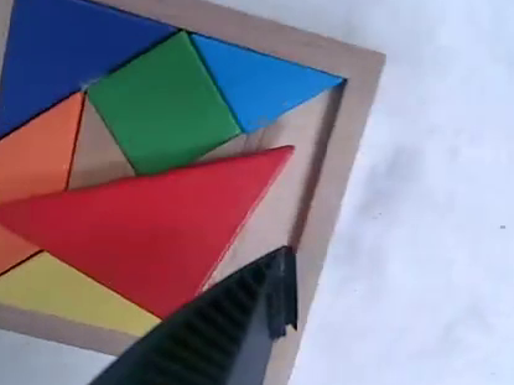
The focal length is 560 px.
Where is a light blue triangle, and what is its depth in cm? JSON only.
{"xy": [261, 86], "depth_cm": 16.6}
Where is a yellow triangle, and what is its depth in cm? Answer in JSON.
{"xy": [47, 286], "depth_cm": 17.9}
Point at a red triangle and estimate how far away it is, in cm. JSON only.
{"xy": [149, 237], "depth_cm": 17.4}
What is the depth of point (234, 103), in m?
0.167
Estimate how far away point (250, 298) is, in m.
0.102
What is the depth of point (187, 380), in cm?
8.0
